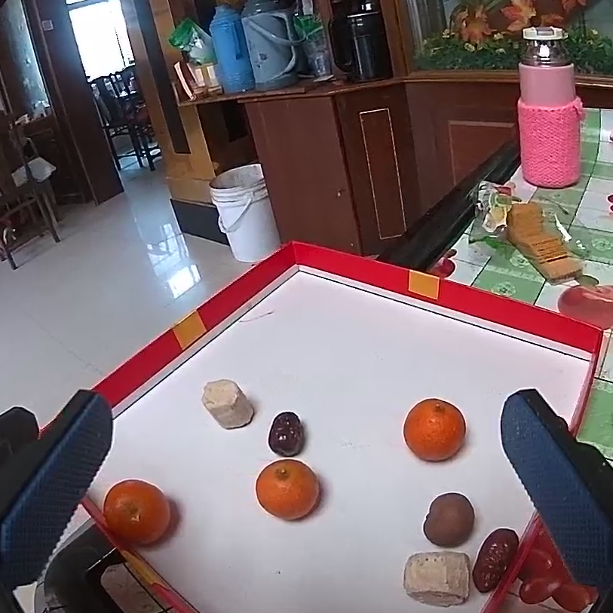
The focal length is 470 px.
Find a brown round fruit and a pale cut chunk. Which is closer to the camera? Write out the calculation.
Brown round fruit: pixel (448, 519), depth ≈ 17.8 cm
Pale cut chunk: pixel (228, 403), depth ≈ 25.4 cm
Depths: 17.8 < 25.4
Closer: brown round fruit
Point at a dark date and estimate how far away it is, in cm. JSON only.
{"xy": [286, 433], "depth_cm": 24.1}
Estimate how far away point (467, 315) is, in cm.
31.0
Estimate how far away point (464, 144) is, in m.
1.392
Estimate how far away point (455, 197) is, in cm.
51.0
